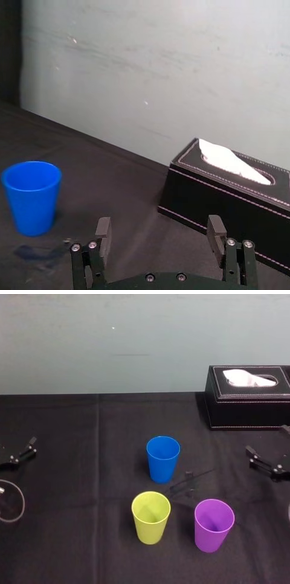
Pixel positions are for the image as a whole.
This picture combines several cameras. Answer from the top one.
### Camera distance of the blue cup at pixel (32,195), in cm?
It's about 26.3 centimetres away.

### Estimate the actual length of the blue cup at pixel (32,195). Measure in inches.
I'd put the blue cup at pixel (32,195) at 3.8 inches.

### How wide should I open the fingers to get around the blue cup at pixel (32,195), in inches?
Probably around 2.3 inches.

